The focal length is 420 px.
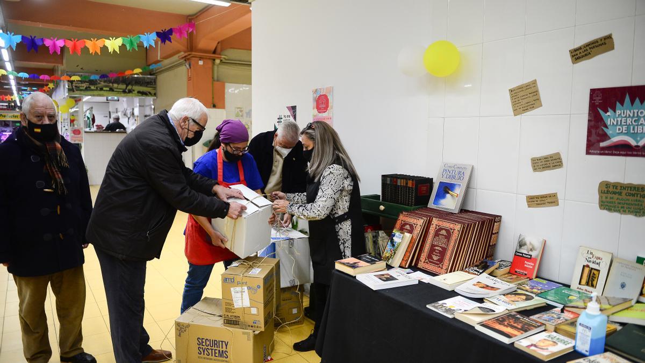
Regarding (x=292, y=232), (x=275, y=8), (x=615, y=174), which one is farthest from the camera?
(x=275, y=8)

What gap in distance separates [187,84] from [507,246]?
27.3 feet

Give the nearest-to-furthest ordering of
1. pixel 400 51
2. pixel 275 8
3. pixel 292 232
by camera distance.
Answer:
pixel 400 51 → pixel 292 232 → pixel 275 8

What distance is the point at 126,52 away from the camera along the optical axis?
12062mm

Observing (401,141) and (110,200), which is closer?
(110,200)

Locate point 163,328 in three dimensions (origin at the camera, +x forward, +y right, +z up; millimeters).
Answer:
(3480, -1319, -1219)

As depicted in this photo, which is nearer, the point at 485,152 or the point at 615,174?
the point at 615,174

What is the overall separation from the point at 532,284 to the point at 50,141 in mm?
2976

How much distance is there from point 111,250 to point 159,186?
44cm

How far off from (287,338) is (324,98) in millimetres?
2248

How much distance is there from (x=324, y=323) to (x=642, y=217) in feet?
5.68

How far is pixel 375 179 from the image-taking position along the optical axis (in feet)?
11.8

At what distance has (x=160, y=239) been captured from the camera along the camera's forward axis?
2395 mm

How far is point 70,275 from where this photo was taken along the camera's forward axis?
281 centimetres

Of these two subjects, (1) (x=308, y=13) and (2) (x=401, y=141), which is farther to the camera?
(1) (x=308, y=13)

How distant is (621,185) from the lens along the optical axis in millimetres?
2031

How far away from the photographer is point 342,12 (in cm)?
391

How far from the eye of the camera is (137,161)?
2.25 meters

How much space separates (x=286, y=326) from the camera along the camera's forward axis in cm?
353

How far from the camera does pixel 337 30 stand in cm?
398

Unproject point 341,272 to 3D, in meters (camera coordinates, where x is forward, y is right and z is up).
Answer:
(2.48, 0.11, -0.54)

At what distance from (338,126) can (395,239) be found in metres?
1.66

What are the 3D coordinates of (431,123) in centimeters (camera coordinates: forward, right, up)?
(300, 78, 41)
